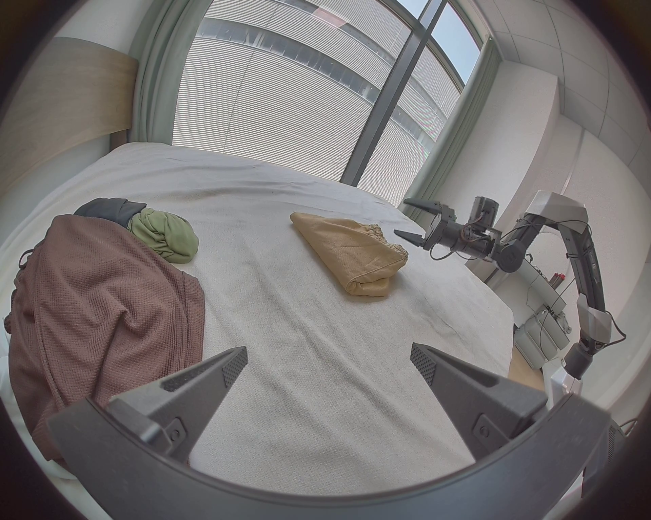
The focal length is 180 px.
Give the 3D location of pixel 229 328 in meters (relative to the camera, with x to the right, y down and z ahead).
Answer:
(-0.120, 0.084, 0.193)

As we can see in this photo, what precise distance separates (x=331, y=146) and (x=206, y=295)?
1.431 meters

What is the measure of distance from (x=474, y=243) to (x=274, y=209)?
515 mm

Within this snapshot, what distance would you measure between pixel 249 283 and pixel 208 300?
67 millimetres

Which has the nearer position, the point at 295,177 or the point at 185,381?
the point at 185,381

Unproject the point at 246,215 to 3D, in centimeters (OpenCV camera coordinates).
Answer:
(-19.2, -11.0, 39.6)

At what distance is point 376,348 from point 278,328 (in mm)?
155

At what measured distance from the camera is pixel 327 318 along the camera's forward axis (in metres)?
0.267

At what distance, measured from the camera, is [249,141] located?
38.02 inches

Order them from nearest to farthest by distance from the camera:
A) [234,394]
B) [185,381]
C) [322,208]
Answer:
[185,381], [234,394], [322,208]

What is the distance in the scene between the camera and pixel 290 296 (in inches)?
10.67

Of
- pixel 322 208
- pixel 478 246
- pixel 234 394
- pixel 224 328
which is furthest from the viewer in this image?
pixel 322 208

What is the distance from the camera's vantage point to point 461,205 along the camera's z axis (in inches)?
62.23

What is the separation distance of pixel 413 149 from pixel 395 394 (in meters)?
1.933

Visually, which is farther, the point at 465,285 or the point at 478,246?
the point at 465,285

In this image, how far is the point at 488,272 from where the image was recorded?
180.3 cm

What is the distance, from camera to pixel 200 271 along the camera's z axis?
232 millimetres

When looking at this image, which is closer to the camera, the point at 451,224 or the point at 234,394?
the point at 234,394

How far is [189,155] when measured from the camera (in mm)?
602

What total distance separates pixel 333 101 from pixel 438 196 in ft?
5.043

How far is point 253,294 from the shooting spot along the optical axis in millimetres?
247

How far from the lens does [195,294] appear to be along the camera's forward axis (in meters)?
0.196

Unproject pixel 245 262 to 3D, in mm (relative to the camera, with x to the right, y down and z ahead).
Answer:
(-138, 4, 285)
